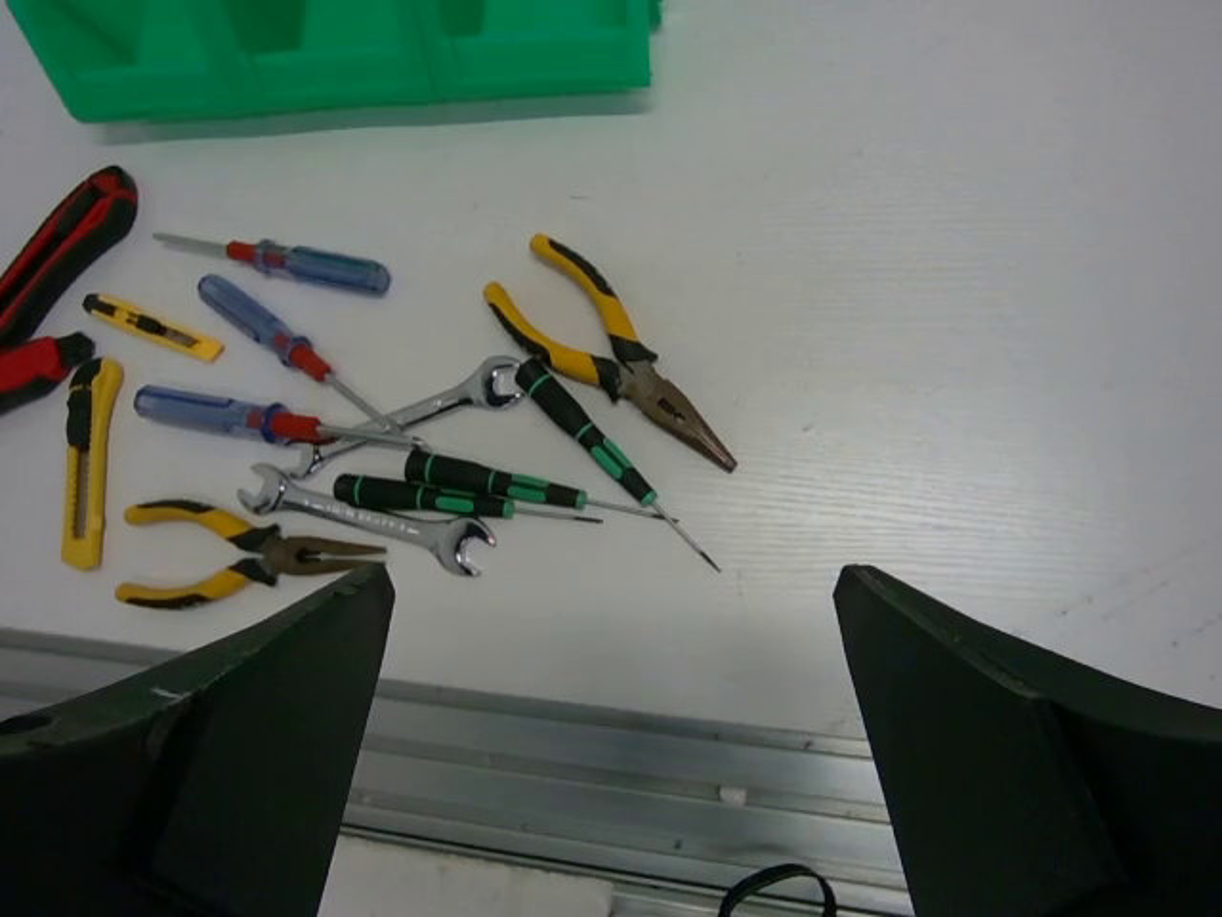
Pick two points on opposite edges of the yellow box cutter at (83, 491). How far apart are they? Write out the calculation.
Physical size ≈ 12.3 cm
Edges: (74, 565), (99, 361)
Apparent size = √((99 - 74)² + (565 - 361)²) = 206 px
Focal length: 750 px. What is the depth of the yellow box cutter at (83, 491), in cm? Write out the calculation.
Distance from the camera = focal length × physical size / apparent size = 750 × 12.3 / 206 = 44.8 cm
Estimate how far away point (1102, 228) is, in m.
0.364
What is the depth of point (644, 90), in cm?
41.9
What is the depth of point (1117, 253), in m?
0.361
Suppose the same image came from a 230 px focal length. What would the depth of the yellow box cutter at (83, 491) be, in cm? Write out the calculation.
Distance from the camera = focal length × physical size / apparent size = 230 × 12.3 / 206 = 13.7 cm
